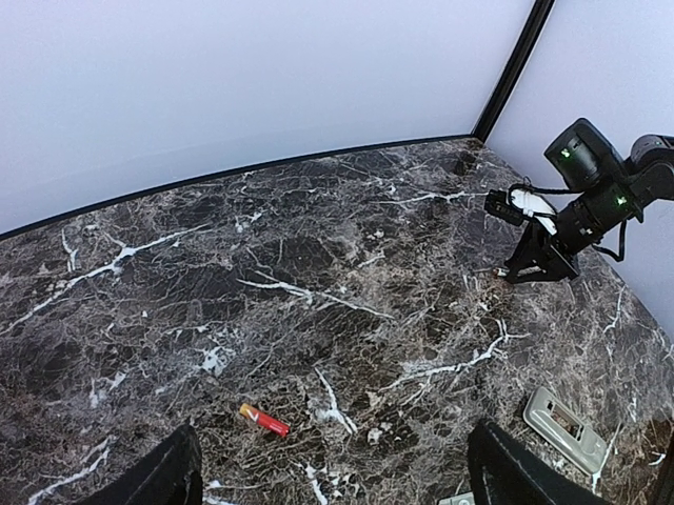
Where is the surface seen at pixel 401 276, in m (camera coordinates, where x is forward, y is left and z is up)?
(0.426, -0.088, -0.026)

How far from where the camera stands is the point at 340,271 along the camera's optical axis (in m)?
0.409

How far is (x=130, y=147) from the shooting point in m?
0.392

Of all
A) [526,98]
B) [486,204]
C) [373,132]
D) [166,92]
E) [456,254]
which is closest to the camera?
[166,92]

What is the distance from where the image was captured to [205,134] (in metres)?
0.446

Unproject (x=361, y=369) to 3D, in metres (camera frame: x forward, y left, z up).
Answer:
(0.334, -0.032, -0.111)

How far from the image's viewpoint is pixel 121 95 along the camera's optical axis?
0.338 metres

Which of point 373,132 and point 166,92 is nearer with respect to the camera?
point 166,92

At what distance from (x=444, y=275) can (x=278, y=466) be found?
0.990 ft

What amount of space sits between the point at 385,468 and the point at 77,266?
0.372 m

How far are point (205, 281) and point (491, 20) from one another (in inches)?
26.87

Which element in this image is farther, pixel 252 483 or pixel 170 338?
pixel 170 338

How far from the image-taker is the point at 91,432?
232 millimetres

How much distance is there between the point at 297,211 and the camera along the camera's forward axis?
0.458 meters

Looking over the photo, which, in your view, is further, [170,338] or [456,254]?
[456,254]

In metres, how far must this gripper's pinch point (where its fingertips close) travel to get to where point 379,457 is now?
0.228

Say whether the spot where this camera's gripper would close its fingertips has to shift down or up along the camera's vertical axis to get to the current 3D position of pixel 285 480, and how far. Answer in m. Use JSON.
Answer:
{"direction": "down", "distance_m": 0.129}

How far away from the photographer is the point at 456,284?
17.22 inches

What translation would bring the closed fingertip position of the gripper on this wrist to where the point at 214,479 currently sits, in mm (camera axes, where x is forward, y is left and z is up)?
(146, 93, -125)

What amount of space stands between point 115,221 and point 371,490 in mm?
397

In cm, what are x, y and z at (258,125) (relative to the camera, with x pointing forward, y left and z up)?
(48.4, 9.9, 18.2)

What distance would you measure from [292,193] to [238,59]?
7.54 inches

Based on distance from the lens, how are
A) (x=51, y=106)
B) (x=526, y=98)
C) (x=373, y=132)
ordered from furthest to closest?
(x=526, y=98) → (x=373, y=132) → (x=51, y=106)

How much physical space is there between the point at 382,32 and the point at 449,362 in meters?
0.463

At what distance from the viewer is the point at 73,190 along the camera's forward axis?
0.379 m

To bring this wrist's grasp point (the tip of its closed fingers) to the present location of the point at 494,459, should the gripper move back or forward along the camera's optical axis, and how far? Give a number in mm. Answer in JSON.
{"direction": "back", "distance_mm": 18}

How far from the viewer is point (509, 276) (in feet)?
1.491
